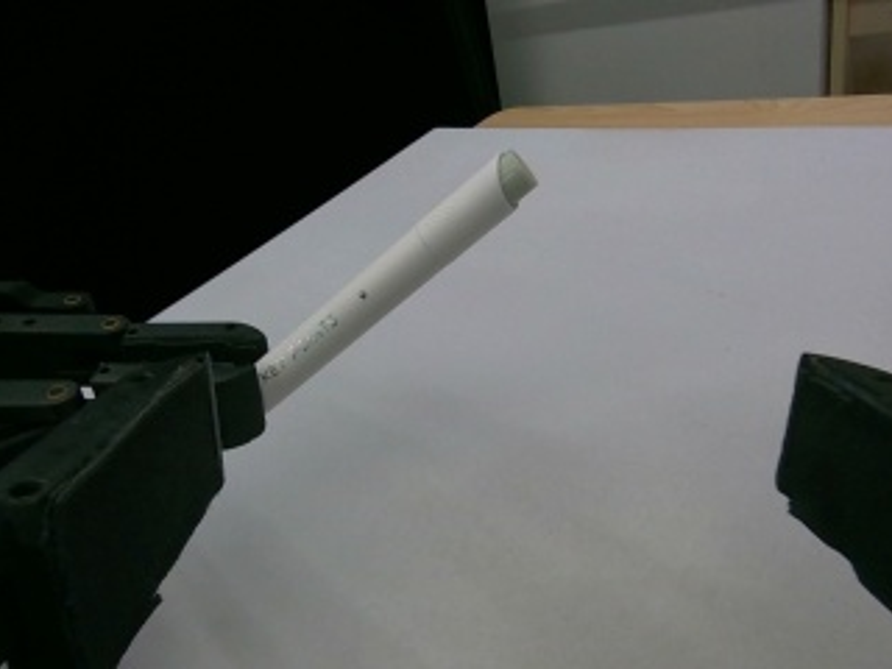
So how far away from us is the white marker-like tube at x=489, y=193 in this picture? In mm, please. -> About 133 millimetres.
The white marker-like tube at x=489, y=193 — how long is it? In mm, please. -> About 87 millimetres.
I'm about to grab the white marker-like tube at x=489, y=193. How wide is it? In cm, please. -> About 1.1 centimetres.
